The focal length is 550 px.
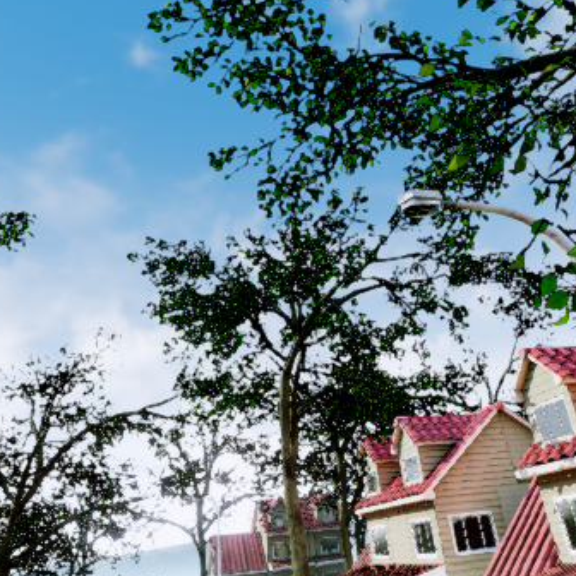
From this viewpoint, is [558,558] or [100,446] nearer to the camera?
[558,558]

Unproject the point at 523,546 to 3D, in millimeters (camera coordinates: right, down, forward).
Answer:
(8170, 8563, 20416)

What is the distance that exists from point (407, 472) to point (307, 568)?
13890mm

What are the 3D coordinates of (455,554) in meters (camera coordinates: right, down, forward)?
(6.54, 9.96, 23.13)

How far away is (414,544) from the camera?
25.5m

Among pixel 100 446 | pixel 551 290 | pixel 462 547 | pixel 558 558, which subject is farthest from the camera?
pixel 100 446

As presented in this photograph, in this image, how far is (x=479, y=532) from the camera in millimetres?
23726

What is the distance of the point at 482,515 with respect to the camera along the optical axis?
2402cm

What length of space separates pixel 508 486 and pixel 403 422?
4.88 m

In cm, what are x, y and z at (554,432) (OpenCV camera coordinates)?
(776, 398, 1658)

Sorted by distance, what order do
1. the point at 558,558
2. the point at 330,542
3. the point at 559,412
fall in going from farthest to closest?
the point at 330,542 → the point at 558,558 → the point at 559,412

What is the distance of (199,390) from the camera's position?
955 inches

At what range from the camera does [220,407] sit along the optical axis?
146 ft

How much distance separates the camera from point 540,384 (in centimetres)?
1696

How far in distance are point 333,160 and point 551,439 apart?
11.7 m

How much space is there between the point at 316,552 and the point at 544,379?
5096cm

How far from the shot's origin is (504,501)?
2440 cm

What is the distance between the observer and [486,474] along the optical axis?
80.9ft

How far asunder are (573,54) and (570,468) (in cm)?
1233

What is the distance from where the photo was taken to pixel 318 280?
31.3 m

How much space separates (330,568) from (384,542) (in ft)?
119

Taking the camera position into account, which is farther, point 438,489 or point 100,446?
point 100,446

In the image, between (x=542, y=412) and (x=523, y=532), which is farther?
(x=523, y=532)
